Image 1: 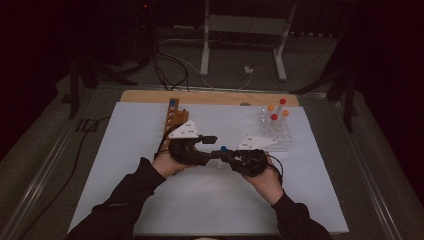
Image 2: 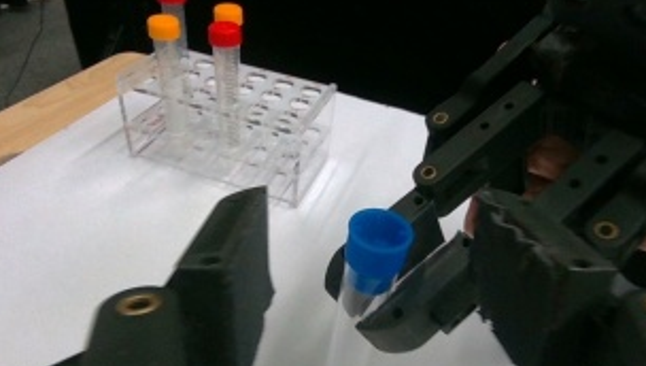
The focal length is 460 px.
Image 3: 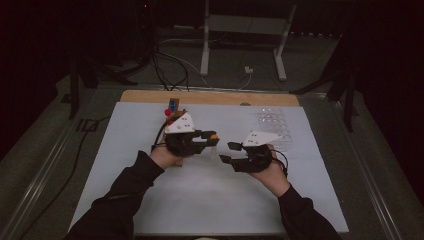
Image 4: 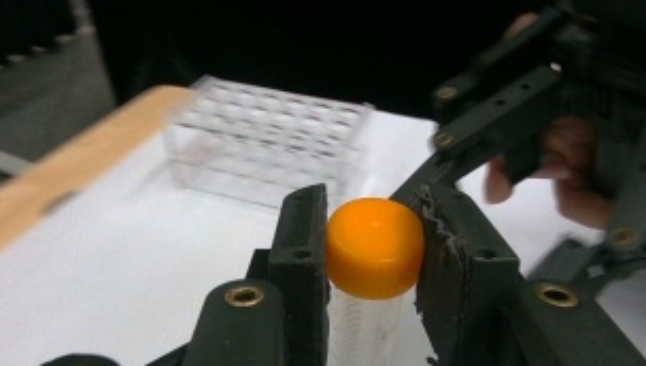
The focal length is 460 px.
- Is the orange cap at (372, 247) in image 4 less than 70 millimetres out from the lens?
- no
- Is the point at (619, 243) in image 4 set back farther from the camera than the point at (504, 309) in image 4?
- yes
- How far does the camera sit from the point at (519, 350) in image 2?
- approx. 81 millimetres
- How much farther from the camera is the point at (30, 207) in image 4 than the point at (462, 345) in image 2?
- 142 millimetres
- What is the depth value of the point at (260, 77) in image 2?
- approx. 391 millimetres
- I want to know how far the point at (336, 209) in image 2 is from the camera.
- approx. 371 millimetres
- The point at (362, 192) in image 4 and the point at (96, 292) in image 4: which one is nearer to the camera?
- the point at (96, 292) in image 4
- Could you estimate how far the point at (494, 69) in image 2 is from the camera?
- approx. 159 millimetres
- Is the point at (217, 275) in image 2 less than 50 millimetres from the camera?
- no
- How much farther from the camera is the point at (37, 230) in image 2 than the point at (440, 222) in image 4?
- 229 millimetres
